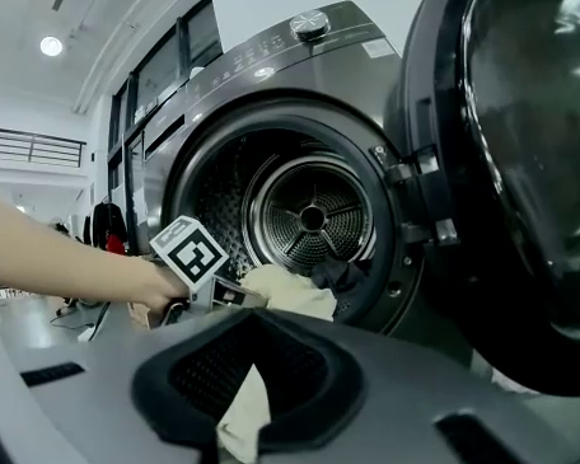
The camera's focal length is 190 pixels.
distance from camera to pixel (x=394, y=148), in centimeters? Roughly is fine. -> 22 cm
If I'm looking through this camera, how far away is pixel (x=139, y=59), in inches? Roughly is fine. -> 93 in
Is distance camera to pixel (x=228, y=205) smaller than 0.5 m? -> no
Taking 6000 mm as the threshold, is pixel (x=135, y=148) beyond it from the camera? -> no
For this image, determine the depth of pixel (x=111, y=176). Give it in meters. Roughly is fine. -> 2.90 m
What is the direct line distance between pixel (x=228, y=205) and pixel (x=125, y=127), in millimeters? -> 3940 mm
